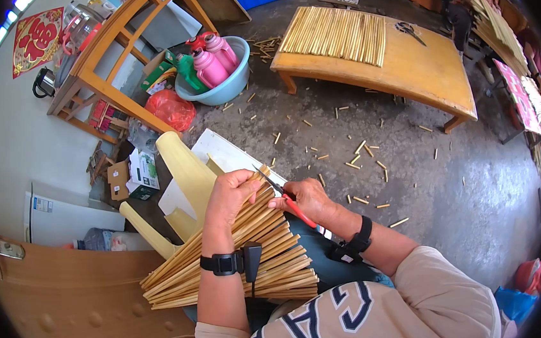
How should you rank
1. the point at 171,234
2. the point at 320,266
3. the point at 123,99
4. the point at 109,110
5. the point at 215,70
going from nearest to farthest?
the point at 320,266
the point at 123,99
the point at 215,70
the point at 171,234
the point at 109,110

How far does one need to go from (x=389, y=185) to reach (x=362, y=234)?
0.56 metres

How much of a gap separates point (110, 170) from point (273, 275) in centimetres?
121.0

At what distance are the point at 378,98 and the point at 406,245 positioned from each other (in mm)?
826

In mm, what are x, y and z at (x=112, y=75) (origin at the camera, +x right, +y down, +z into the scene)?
(-692, -411, 573)

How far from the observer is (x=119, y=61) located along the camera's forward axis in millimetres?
588

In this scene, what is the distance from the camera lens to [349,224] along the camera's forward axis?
1.040ft

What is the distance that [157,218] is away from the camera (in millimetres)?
1015

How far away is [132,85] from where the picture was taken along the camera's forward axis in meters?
1.47

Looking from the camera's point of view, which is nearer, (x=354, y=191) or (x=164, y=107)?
(x=354, y=191)

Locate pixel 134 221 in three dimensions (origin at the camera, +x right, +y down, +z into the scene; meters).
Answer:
(-0.367, 0.142, 0.424)

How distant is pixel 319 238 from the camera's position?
0.38 meters

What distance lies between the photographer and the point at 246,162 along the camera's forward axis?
0.69 meters

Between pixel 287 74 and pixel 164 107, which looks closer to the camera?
pixel 287 74

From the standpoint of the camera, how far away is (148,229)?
41.4 centimetres

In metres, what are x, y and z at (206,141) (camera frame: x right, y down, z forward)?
(-0.257, -0.111, 0.751)

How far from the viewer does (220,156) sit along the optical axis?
719 millimetres

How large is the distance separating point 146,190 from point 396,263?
1.19m

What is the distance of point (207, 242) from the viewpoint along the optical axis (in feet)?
0.92

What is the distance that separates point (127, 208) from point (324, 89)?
996mm

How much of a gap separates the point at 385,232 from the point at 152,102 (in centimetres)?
112.6

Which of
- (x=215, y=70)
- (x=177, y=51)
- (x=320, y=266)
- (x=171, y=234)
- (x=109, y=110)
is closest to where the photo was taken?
(x=320, y=266)
